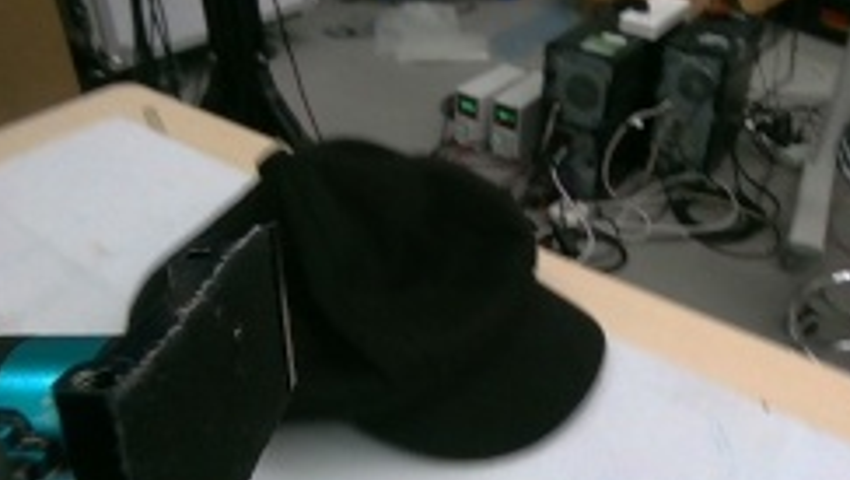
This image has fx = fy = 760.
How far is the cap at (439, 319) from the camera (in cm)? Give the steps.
Real size ≈ 16.8 cm
Edges: (423, 154), (454, 457)
Apparent size = √((454 - 423)² + (457 - 154)²) = 305 px
Distance from the camera = focal length · real size / apparent size = 760 · 16.8 / 305 = 41.9 cm
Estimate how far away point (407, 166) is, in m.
0.431
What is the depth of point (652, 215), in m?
1.730
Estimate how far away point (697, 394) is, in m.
0.431
